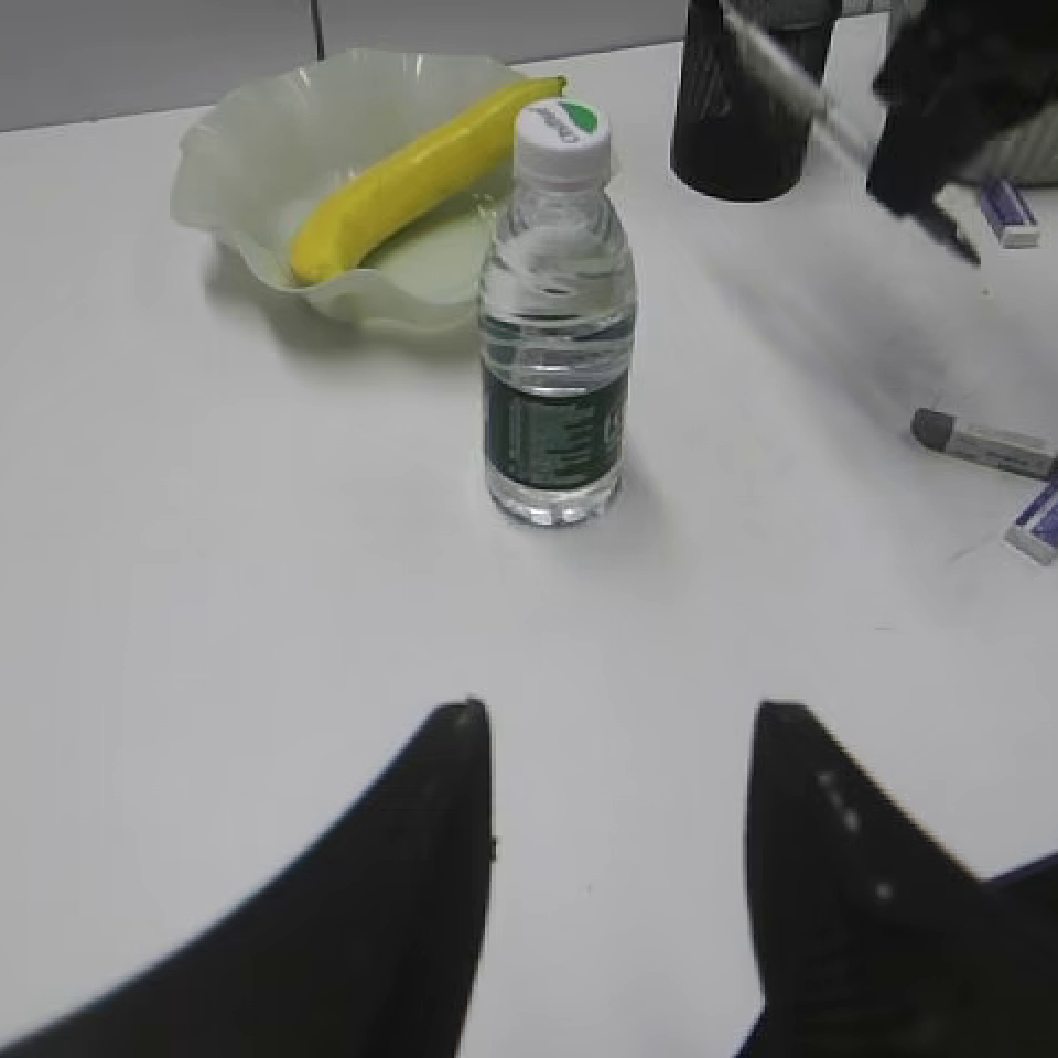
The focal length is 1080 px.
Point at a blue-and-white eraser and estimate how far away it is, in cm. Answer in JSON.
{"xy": [1056, 516], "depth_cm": 45.9}
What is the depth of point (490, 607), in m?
0.424
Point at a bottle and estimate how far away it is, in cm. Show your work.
Position in the image: (556, 281)
Opposite edges: (479, 312), (635, 312)
Size in the image = 635 - 479 = 156 px
True size ≈ 5.5 cm
Depth = focal length * true size / size in the image = 1080 * 5.5 / 156 = 38.1 cm
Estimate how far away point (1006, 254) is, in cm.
59.5
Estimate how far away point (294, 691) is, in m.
0.395
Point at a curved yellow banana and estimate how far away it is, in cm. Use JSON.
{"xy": [463, 148], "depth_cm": 54.7}
